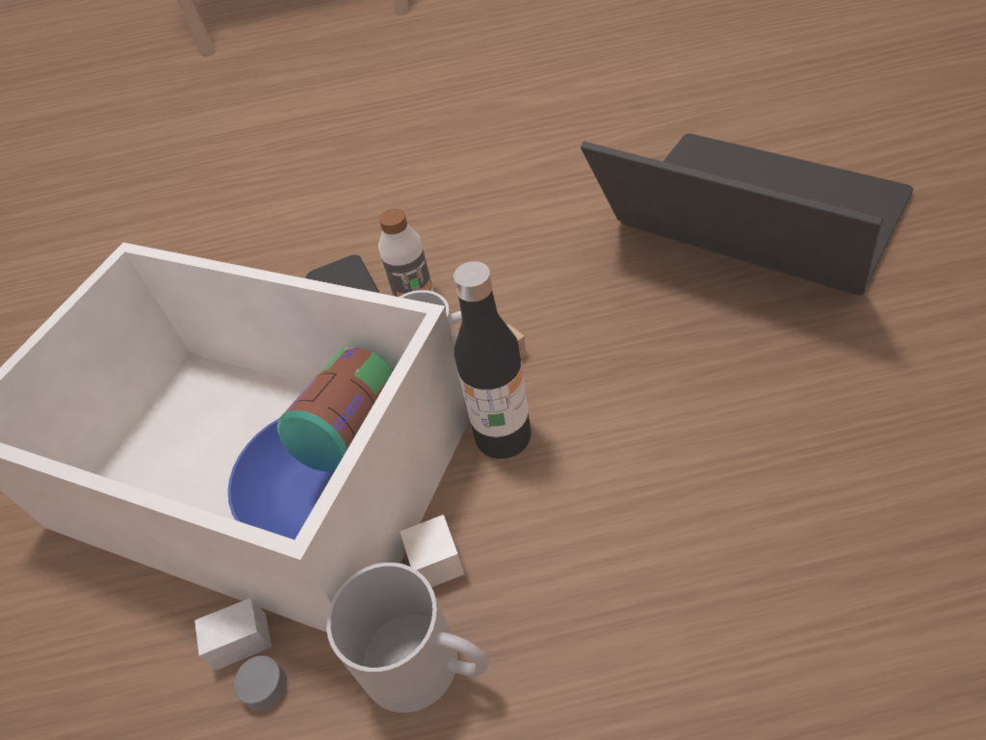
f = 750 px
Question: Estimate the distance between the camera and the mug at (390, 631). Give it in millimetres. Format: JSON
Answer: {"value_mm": 669}

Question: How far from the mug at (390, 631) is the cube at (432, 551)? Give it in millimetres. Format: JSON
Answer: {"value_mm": 80}

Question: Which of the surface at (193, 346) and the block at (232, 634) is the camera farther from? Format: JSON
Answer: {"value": "surface at (193, 346)"}

